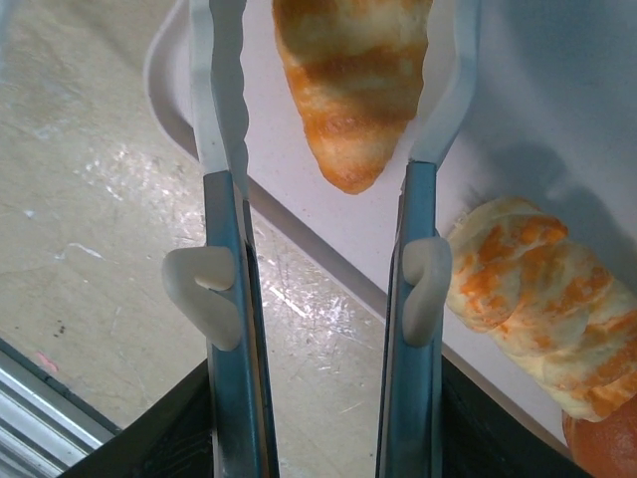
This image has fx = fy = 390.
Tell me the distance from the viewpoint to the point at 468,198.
Around 193 millimetres
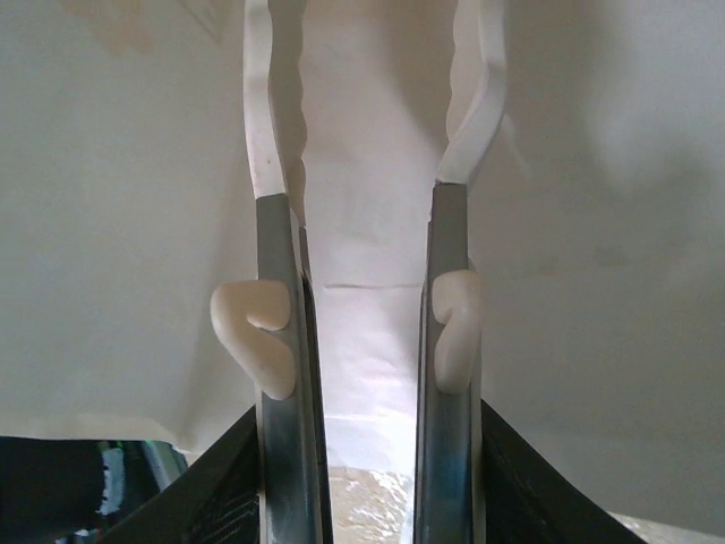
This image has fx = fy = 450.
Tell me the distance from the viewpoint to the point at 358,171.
Around 190 millimetres
